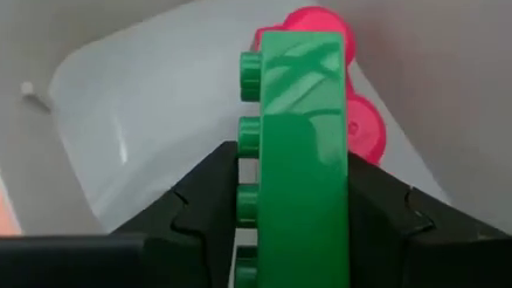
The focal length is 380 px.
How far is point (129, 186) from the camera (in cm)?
13.7
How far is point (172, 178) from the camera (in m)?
0.140
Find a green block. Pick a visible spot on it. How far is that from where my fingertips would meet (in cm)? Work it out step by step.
Where the fingertips would meet: at (274, 154), depth ≈ 11.0 cm
Green block: at (302, 199), depth ≈ 8.2 cm
Ahead = object depth − fingertip depth = 8.2 − 11.0 = -2.8 cm
Right of the fingertips ≈ 0.4 cm
Down from the fingertips ≈ 0.5 cm
Straight-line distance = √(ahead² + right² + down²) = √((-2.8)² + 0.4² + 0.5²) = 2.9 cm
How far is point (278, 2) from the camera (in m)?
0.170
